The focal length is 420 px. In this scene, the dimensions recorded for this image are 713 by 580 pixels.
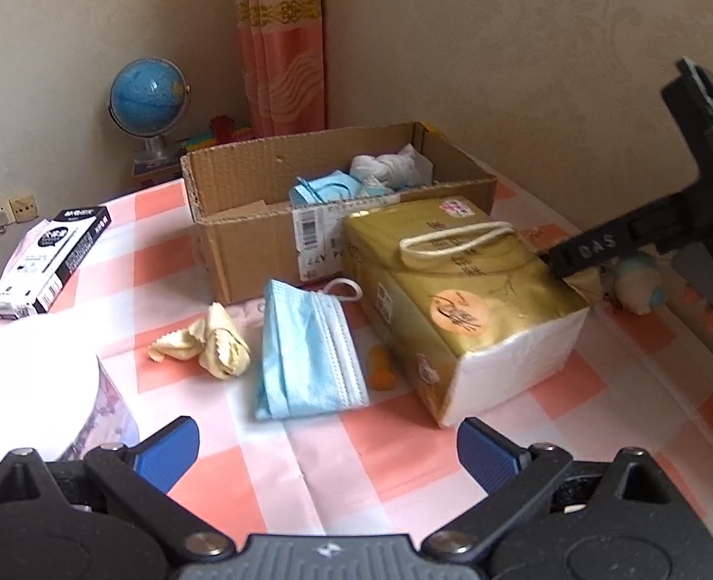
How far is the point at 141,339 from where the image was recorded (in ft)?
0.85

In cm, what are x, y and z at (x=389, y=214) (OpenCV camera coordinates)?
(2.1, -4.8, 26.4)

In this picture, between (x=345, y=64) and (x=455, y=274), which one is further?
(x=345, y=64)

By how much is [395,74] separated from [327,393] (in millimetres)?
586

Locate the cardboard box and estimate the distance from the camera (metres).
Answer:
(244, 243), 0.253 metres

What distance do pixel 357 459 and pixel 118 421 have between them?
0.415ft

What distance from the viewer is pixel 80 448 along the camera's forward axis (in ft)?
0.47

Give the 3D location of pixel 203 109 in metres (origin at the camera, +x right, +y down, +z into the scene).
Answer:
(-0.450, -0.555, 1.110)

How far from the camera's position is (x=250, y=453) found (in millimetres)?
199

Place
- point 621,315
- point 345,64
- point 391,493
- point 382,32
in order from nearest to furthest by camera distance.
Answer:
point 391,493 → point 621,315 → point 382,32 → point 345,64

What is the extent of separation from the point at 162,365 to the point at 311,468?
0.399ft

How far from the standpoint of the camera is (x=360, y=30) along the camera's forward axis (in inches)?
26.03

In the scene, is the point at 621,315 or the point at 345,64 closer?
the point at 621,315

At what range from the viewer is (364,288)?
0.26 meters

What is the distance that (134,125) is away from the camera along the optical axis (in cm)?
89.4

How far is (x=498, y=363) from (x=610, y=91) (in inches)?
11.89

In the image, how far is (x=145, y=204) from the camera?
403 mm

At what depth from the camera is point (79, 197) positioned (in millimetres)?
1062
